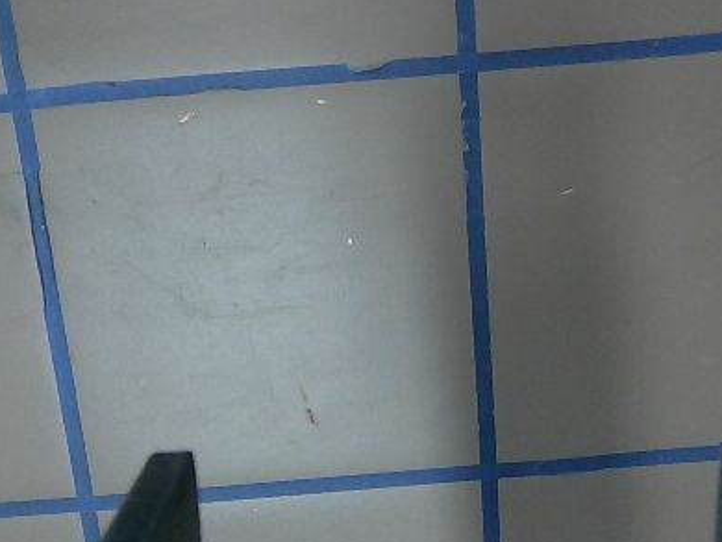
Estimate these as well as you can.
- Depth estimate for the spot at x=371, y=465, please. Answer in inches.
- I'd say 20.4 inches.
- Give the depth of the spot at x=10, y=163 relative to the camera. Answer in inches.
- That's 18.7 inches.
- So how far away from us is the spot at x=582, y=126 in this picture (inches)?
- 18.3 inches.
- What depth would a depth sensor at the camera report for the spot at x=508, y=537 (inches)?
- Somewhere near 20.8 inches.
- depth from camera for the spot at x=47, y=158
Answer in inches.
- Close to 18.7 inches.
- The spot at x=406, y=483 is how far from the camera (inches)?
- About 20.5 inches from the camera.
